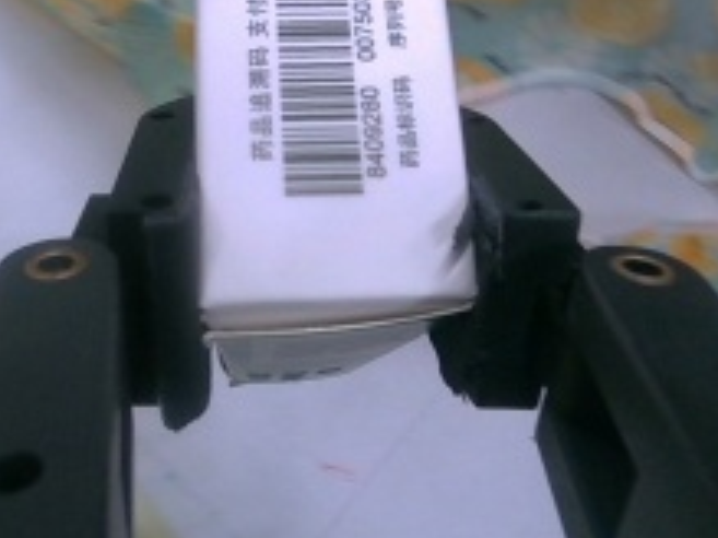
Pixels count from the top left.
<question>Give me the range from the camera to the surface at column 690, row 224. Give it in inches. A rough figure will do.</question>
<answer>13 inches</answer>
<question>Need the farther of the surface at column 336, row 405 and the surface at column 637, row 126 from the camera.</question>
<answer>the surface at column 637, row 126</answer>
<question>Quick one: depth of the surface at column 483, row 103 (inches)? A rough figure will do.</question>
<answer>13 inches</answer>
<question>Estimate the distance that separates the surface at column 336, row 405 and the surface at column 690, row 224. Give it in inches. A rough figure will do.</question>
<answer>7 inches</answer>
<question>What depth does the camera see the surface at column 201, row 533 at (inches)? A rough figure will do.</question>
<answer>9 inches</answer>
<question>How far away from the viewer does the surface at column 172, row 470 sit (inches)? A rough figure will do.</question>
<answer>9 inches</answer>
